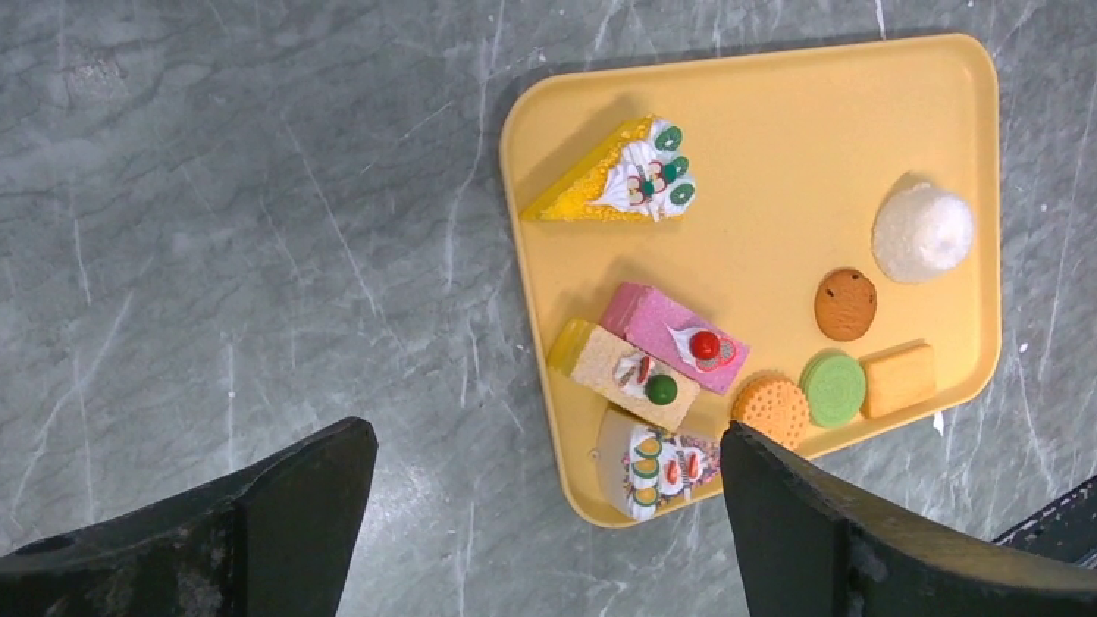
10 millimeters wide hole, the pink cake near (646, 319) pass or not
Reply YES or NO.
NO
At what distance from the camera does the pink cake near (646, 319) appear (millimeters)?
That's 289 millimeters.
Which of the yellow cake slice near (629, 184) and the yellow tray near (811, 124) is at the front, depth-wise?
The yellow cake slice sits closer.
